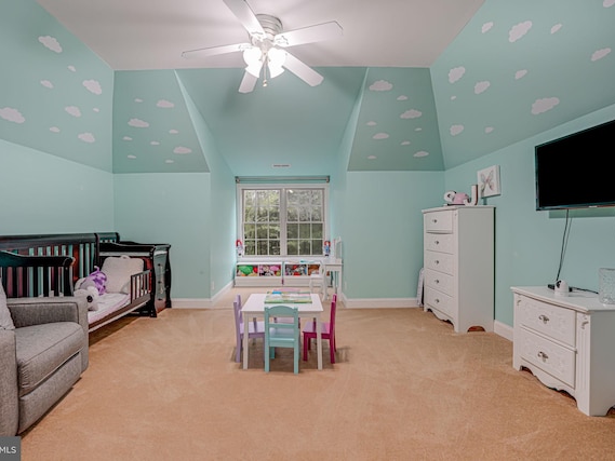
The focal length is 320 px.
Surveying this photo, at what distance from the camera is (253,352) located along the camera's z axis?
301 centimetres

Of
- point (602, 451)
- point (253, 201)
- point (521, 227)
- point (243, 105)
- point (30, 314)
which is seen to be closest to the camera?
point (602, 451)

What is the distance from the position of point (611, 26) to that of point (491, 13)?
0.76 m

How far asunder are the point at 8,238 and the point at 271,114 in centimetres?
305

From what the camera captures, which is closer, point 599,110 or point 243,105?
point 599,110

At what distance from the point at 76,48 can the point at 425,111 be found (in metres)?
3.63

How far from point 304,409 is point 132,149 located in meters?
3.79

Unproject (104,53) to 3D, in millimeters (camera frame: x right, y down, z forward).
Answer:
(-1959, -1708, 2996)

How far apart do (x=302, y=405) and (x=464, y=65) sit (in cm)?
321

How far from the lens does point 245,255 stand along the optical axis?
6.60 m

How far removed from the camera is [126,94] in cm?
355

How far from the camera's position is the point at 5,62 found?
2.31 metres

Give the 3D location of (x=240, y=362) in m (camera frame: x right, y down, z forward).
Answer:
(-0.58, 1.14, 2.76)

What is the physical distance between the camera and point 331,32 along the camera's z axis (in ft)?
6.90

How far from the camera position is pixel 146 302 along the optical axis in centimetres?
397

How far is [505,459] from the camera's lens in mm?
1674

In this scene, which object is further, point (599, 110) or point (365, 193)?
point (365, 193)

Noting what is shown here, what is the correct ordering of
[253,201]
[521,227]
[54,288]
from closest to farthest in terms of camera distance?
[54,288] < [521,227] < [253,201]

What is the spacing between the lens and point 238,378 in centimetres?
247

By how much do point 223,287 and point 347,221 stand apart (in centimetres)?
241

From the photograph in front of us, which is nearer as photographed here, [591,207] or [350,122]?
[591,207]

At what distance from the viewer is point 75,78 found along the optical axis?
9.65ft

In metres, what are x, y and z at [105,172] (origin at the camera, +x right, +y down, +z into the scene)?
(-2.75, -0.79, 4.22)
